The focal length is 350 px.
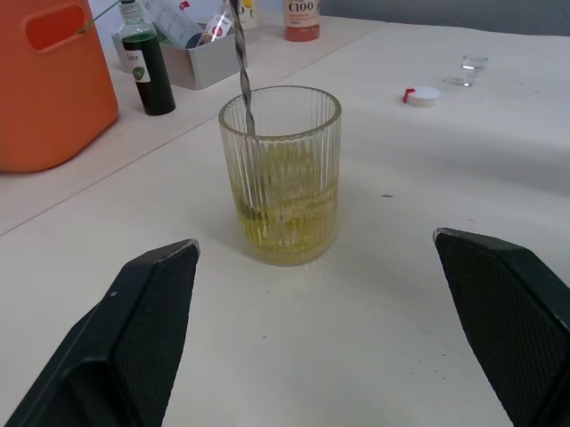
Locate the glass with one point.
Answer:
[280,173]

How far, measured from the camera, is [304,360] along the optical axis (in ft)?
0.591

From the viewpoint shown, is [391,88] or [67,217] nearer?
[67,217]

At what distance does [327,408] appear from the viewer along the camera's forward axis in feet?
0.526

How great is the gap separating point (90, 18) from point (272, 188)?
30.2cm

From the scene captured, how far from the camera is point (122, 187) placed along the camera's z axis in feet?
1.042

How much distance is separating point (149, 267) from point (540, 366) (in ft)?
0.251

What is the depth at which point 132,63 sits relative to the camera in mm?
383

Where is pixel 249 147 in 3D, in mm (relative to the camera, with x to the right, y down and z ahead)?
(-17, -33, 180)

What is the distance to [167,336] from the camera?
0.075 metres

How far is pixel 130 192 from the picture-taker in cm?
31.0

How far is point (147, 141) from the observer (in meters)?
0.380

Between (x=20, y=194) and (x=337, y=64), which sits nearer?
(x=20, y=194)

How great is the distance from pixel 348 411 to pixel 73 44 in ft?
1.231

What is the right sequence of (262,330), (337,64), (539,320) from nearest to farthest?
1. (539,320)
2. (262,330)
3. (337,64)

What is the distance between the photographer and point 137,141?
38.2 cm

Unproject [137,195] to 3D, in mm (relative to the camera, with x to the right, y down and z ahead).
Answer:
(-126, -14, 306)

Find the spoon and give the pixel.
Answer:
(241, 62)

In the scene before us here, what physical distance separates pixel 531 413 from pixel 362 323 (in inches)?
5.21
